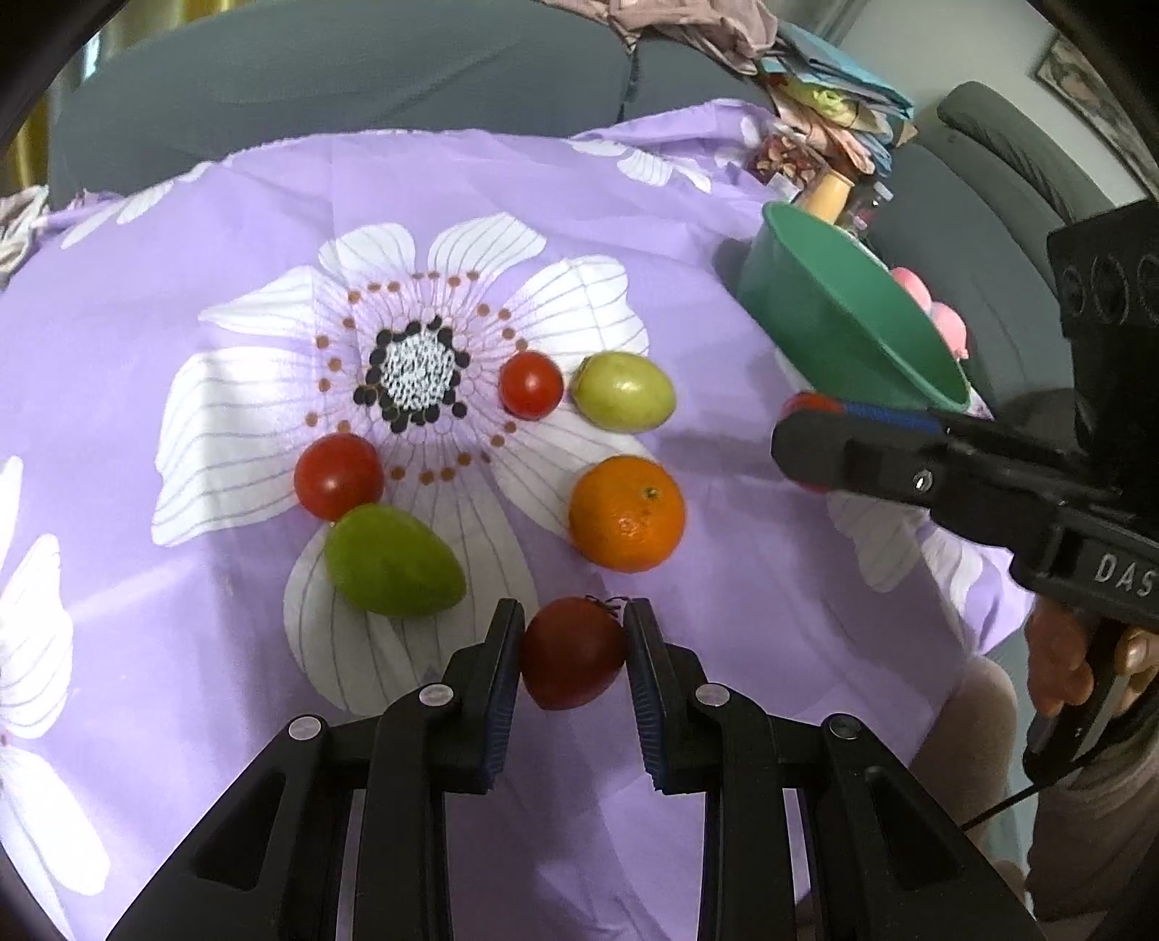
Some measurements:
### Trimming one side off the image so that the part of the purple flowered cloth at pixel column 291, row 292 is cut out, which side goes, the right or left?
left

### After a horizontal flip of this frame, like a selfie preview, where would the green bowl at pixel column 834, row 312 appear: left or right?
left

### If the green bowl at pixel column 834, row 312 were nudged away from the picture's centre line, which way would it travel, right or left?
right

